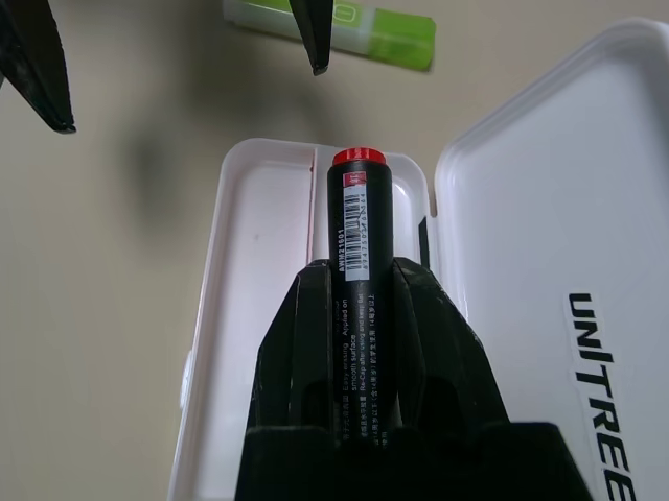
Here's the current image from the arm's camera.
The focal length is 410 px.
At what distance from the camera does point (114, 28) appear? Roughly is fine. 8 in
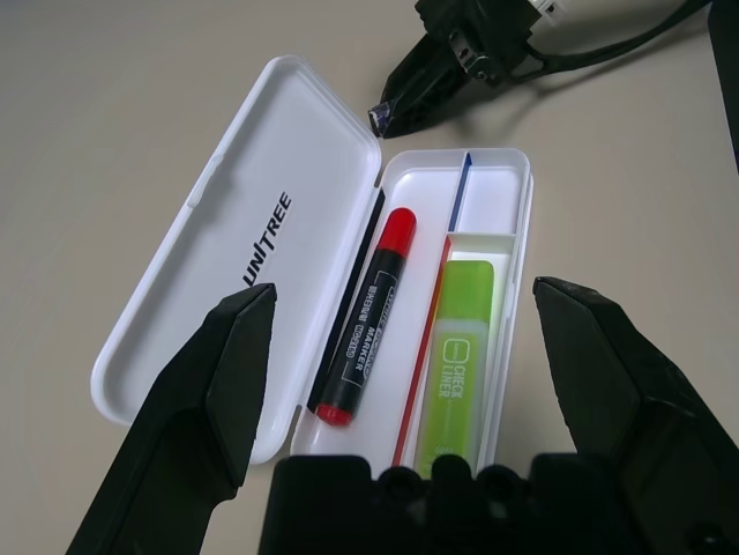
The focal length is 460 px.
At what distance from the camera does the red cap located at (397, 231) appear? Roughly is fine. 10 in
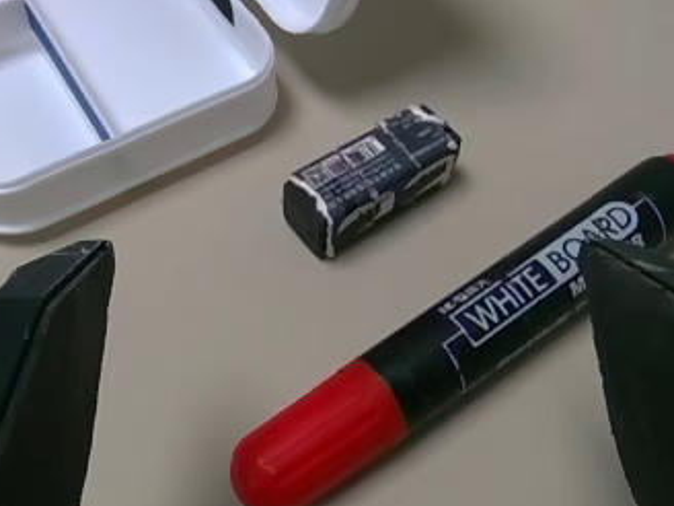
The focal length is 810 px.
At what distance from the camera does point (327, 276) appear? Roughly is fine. 7 in
